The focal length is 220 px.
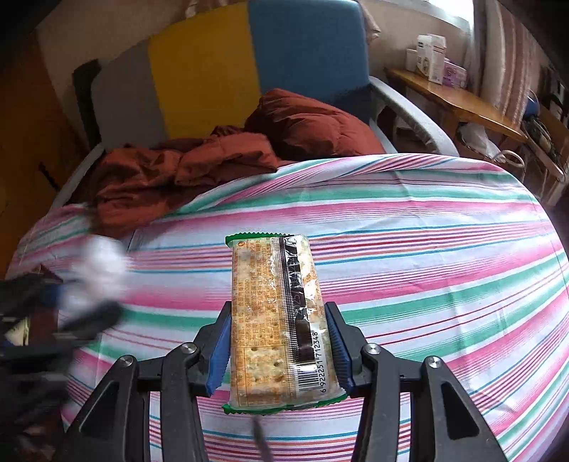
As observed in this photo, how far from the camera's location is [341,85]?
55.2 cm

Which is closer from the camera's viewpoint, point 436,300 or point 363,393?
point 363,393

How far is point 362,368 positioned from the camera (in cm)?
6.8

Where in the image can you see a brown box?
[40,312]

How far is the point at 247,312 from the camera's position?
10.4cm

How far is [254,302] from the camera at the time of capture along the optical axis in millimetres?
107

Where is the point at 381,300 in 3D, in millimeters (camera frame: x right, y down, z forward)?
(88, 45, 170)

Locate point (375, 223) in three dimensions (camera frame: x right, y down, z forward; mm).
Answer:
(100, -26, 213)

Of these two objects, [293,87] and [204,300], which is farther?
[293,87]

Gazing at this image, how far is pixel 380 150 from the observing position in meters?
0.390

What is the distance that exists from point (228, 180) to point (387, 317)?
224mm

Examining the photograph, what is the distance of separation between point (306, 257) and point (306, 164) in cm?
17.7

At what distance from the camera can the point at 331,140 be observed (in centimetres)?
36.1

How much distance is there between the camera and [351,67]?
0.504m

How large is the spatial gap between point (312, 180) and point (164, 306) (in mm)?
213

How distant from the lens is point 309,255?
0.125 meters

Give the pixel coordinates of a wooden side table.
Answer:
(458,103)

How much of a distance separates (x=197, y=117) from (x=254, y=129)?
0.371 m

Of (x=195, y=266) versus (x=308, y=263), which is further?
(x=195, y=266)
